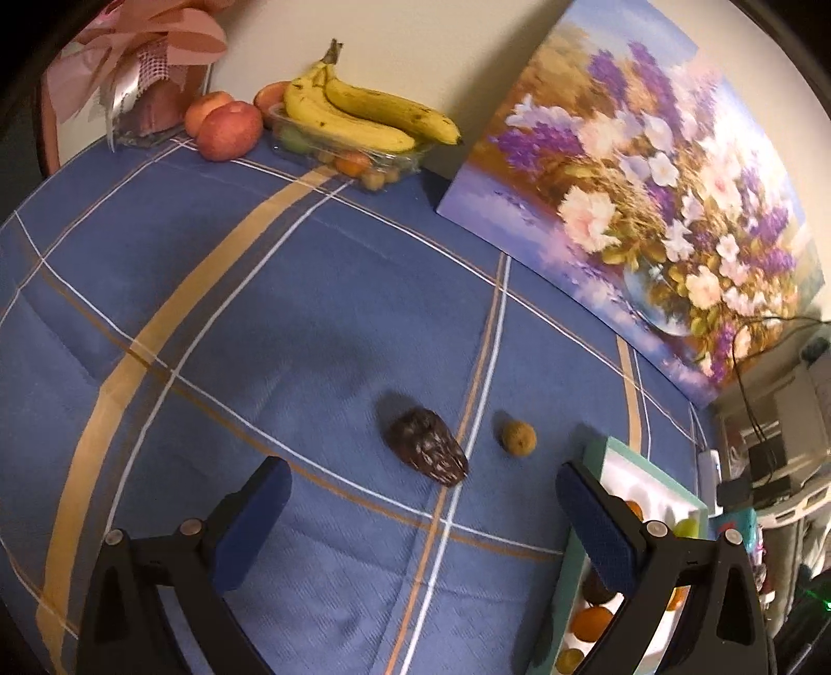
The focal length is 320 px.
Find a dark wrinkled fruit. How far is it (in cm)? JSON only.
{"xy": [419, 436], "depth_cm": 17.7}
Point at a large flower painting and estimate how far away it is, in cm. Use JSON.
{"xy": [621, 170], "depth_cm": 24.0}
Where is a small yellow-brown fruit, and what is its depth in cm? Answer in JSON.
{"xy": [518, 434], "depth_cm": 21.6}
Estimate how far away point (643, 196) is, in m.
0.250
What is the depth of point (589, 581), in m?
0.191
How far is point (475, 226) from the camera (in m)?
0.329
